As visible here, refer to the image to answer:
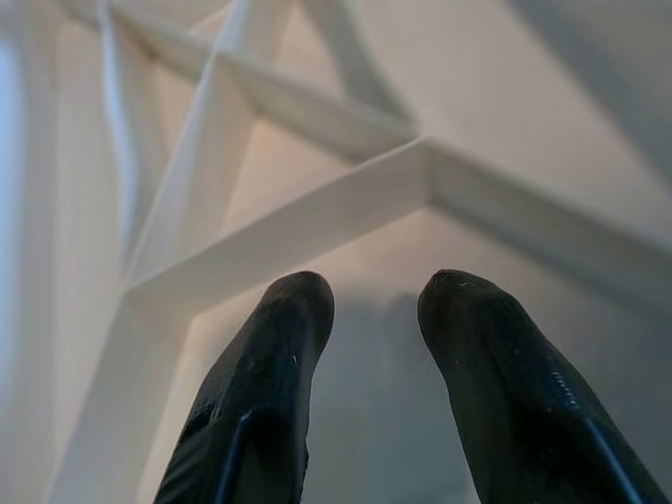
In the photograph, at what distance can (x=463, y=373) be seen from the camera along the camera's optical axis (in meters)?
0.078

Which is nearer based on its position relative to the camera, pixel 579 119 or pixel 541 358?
pixel 541 358

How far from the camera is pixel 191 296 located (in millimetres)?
130

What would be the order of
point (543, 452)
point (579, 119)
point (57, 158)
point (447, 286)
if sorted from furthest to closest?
point (57, 158), point (579, 119), point (447, 286), point (543, 452)

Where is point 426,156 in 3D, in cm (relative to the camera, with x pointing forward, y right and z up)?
(11.3, 2.3, 2.5)

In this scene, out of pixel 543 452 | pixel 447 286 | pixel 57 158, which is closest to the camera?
pixel 543 452

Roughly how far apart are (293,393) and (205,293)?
7.5 cm

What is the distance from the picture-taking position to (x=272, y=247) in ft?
0.426

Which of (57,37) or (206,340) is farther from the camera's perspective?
(57,37)

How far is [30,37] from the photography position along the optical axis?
201 mm

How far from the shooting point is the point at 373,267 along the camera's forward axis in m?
0.124

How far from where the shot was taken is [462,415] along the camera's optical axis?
0.080m

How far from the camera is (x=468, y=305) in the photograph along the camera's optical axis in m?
0.077

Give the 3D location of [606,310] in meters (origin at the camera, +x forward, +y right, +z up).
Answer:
(0.099, 0.062, -0.014)

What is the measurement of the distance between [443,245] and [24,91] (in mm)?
203

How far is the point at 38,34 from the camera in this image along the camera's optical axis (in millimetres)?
202

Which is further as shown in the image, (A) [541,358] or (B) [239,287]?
(B) [239,287]

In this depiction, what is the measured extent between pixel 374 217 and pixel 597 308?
0.061 m

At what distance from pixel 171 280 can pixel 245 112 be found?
0.068m

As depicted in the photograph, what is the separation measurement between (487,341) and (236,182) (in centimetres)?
10.8

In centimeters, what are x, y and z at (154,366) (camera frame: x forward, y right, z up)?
(12.7, -5.7, -3.5)

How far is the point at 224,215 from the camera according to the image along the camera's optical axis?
0.469ft

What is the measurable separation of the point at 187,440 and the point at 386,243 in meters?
0.080
